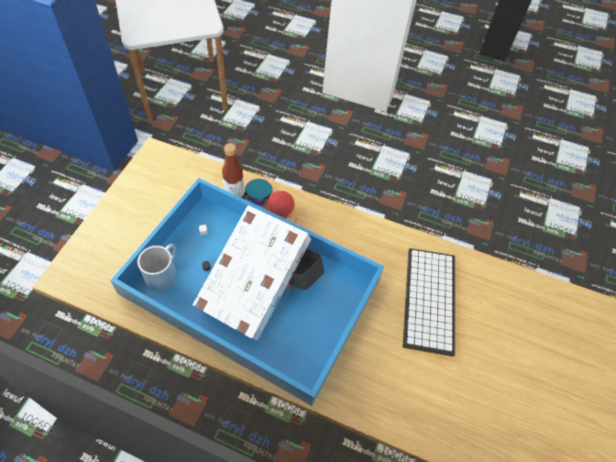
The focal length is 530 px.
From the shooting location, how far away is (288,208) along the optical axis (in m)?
1.529

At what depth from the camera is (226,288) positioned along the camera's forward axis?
1.331 meters

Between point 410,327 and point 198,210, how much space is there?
27.42 inches

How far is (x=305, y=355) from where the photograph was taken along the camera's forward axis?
1.341 meters

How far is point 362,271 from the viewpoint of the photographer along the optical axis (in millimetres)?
1468

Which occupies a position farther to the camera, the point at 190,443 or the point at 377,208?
the point at 377,208

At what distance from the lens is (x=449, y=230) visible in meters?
2.322

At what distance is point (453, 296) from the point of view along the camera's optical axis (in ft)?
4.744

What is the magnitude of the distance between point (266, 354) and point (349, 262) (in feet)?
1.118

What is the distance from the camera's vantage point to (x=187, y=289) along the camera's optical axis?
1.424 meters

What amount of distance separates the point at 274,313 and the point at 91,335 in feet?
3.087

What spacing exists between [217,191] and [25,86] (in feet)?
3.920

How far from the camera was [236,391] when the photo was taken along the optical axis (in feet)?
6.166

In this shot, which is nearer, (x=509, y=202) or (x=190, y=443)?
(x=190, y=443)

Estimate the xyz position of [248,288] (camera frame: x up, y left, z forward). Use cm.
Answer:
(-14.4, 14.9, 132.1)

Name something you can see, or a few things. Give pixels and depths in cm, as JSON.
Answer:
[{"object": "box", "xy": [252, 272], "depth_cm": 133.1}, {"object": "keyboard", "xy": [430, 302], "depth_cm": 143.1}, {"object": "mug", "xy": [156, 264], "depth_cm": 145.1}, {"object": "can", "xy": [258, 192], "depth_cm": 158.1}]

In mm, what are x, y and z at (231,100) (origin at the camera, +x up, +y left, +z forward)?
(673, 394, 2703)

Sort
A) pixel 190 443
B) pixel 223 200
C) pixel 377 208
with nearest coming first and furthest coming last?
1. pixel 190 443
2. pixel 223 200
3. pixel 377 208
